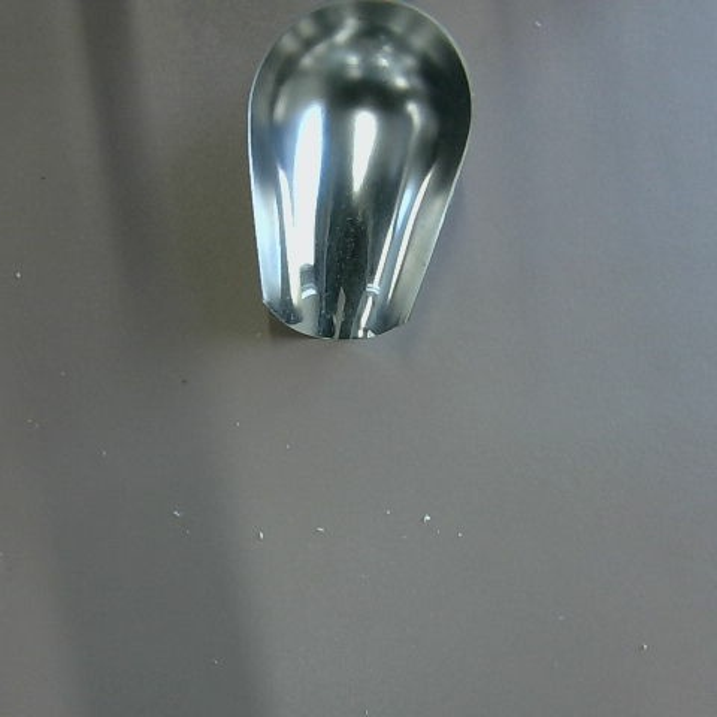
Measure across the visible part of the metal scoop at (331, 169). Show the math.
Real span ≈ 9.2 cm
Endpoints: (251, 169), (459, 169)
Span in pixels = 459 - 251 = 208 px
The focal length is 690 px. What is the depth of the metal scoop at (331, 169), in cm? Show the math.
Depth = focal length · real span / span in pixels = 690 · 9.2 / 208 = 30.5 cm
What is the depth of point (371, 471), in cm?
33.6
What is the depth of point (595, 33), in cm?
33.4
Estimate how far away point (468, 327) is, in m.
0.335
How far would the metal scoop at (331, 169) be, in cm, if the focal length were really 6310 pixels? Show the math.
Depth = focal length · real span / span in pixels = 6310 · 9.2 / 208 = 279.1 cm
